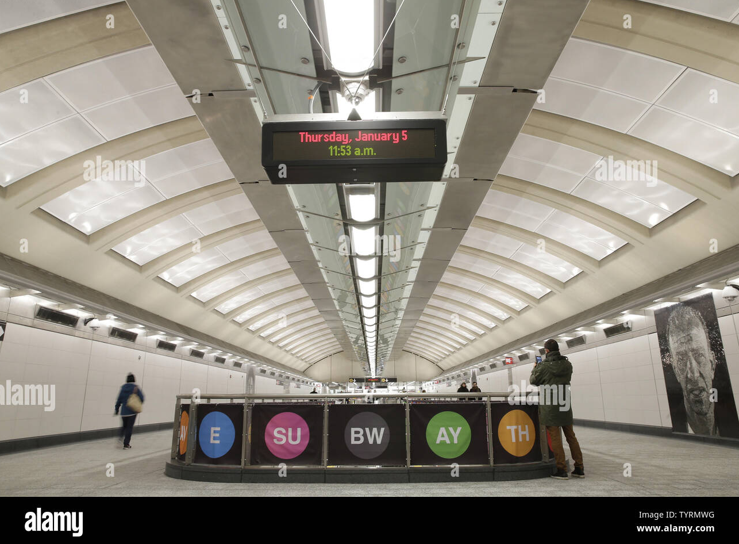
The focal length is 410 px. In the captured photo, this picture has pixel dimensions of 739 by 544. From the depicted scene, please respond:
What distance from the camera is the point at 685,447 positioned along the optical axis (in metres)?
9.84

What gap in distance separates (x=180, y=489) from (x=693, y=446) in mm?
11392

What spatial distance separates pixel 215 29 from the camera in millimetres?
4198

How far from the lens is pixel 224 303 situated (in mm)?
16995

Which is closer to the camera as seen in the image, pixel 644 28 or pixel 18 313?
pixel 644 28

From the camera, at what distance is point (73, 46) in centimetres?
546

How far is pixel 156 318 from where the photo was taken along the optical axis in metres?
14.0

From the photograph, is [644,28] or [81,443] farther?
[81,443]

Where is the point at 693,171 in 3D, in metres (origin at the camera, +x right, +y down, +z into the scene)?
(5.88, -1.83, 7.41)

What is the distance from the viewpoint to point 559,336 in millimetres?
16839

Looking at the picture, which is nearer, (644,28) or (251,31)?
(251,31)

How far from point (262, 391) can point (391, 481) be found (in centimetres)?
2392

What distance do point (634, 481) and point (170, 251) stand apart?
11.8 metres

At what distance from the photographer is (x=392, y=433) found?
6.41 m

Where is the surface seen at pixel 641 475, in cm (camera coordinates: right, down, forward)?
(414, 310, 623)

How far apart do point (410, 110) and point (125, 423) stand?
34.3 ft

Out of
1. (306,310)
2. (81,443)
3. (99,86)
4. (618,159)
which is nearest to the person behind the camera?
(99,86)

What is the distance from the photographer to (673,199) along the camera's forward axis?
8365 millimetres

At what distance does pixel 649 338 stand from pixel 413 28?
41.7 feet

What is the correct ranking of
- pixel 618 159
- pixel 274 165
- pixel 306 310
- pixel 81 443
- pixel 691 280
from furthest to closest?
pixel 306 310, pixel 81 443, pixel 691 280, pixel 618 159, pixel 274 165

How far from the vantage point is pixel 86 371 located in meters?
12.3

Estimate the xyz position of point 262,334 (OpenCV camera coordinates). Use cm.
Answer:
(-601, 349, 2288)

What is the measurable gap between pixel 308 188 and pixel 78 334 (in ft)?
31.0
